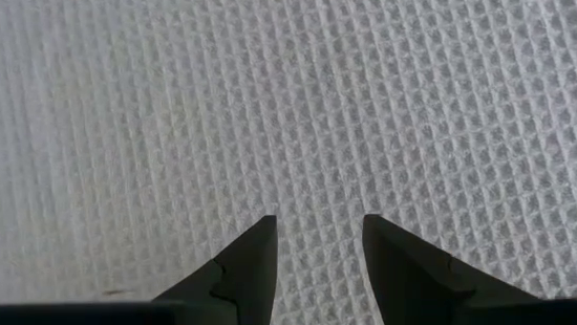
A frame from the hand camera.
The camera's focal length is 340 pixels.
1. Camera distance of point [304, 17]? Roughly is fine. Reply in plain English.
Somewhere near 0.15 metres.
2. how far away is the cloth at [297, 95] from point [485, 28]
Roughly is fine. Reply in plain English.
They're about 0.08 metres apart.
3. What's the range from the camera to point [485, 28]? Roughly is fine. Reply in plain English.
It's roughly 0.14 metres from the lens.
4. What is the Euclidean distance between point [304, 172] and point [304, 17]? Roughly is fine. Reply in plain English.
The distance is about 0.07 metres.
5. What's the z-distance of the cloth at [297, 95] from the camera? Roughly is fine. Reply in plain English.
The camera is 0.15 metres from the cloth at [297, 95].
6. Give me the range from the camera to point [229, 19]. Roughly is fine. Reply in plain English.
Looks like 0.16 metres.
